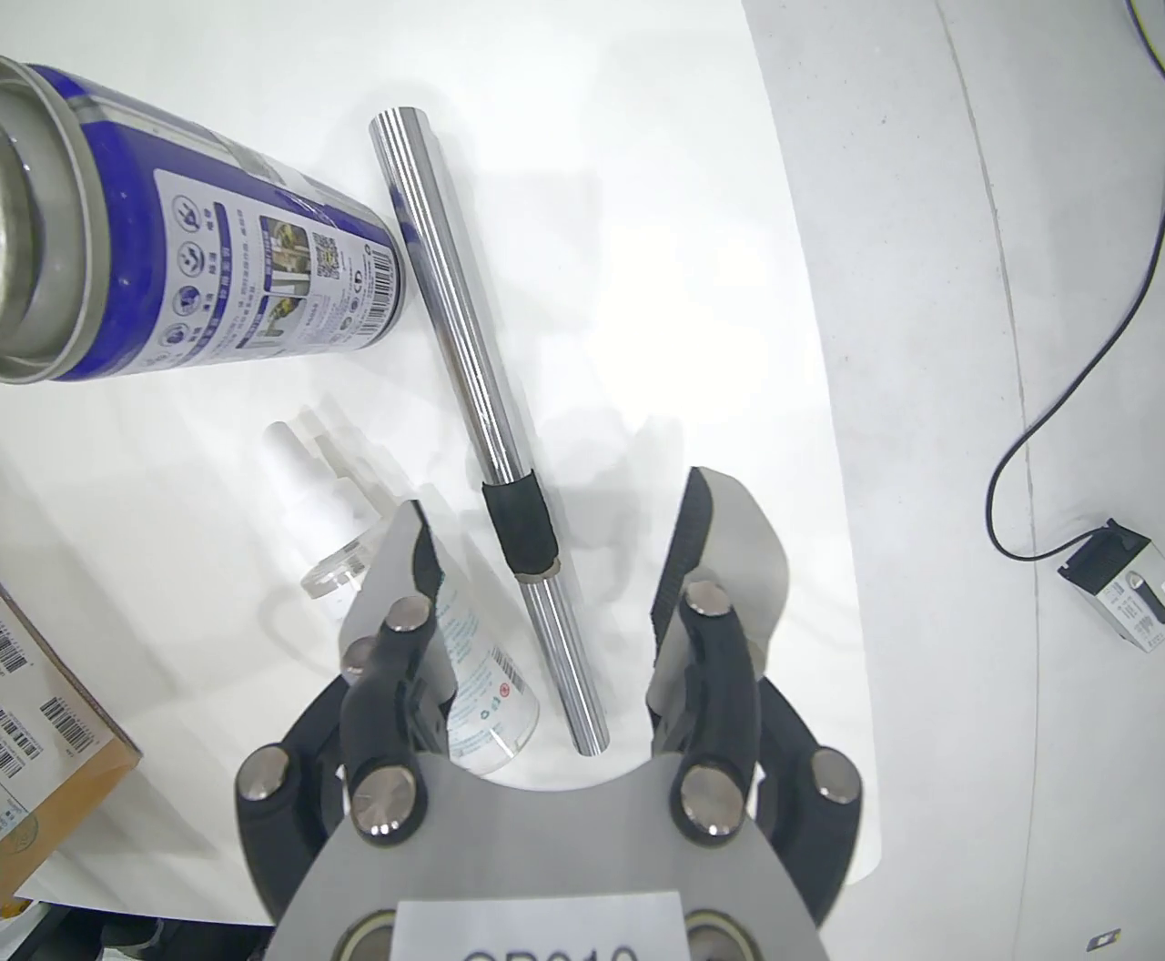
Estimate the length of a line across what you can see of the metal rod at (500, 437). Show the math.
Real span ≈ 22.4 cm
Endpoints: (396, 107), (600, 751)
Span in the image = √((600 − 396)² + (751 − 107)²) = 676 px
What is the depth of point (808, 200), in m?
0.566
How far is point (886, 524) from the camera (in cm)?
69.9
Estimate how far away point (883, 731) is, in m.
0.834
